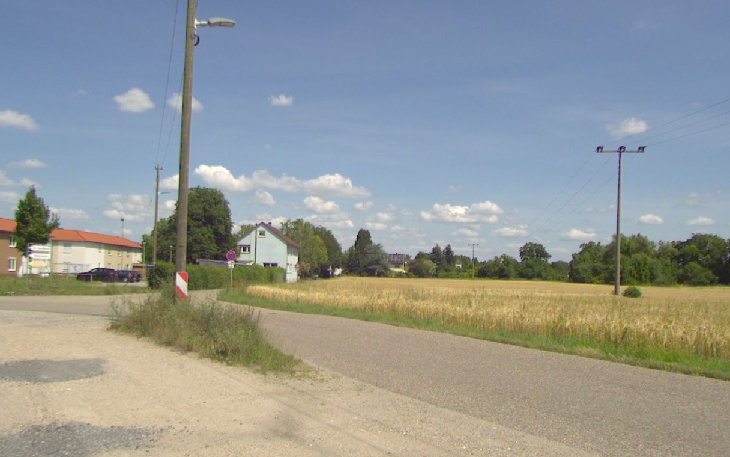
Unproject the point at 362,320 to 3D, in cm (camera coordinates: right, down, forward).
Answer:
(-9, 230, 1540)

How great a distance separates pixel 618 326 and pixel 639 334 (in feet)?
1.35

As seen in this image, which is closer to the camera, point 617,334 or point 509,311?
point 617,334

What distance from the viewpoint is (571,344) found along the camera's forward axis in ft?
37.9

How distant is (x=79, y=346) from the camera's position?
394 inches

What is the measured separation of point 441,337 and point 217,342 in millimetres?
4720

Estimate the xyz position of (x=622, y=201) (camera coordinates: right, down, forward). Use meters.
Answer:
(21.72, -2.12, 53.33)

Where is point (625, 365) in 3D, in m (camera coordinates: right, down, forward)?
(3.87, 1.99, 9.27)

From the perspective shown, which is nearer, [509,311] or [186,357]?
[186,357]

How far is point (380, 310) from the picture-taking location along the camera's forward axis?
1961 centimetres

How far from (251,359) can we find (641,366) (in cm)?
581

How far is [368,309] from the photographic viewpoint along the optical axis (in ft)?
60.1

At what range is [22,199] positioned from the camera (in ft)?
117

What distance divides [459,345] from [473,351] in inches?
34.2

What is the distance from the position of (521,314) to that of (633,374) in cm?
615

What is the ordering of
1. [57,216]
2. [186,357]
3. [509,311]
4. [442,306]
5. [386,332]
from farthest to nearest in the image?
1. [57,216]
2. [442,306]
3. [509,311]
4. [386,332]
5. [186,357]

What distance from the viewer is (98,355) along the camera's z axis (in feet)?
29.8

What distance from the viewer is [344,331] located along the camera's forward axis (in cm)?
1252

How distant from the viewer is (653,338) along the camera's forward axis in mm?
11598

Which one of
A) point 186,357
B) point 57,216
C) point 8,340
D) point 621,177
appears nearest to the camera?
point 186,357

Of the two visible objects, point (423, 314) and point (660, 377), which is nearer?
point (660, 377)

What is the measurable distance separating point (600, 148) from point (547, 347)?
46.2 m

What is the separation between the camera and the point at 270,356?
353 inches
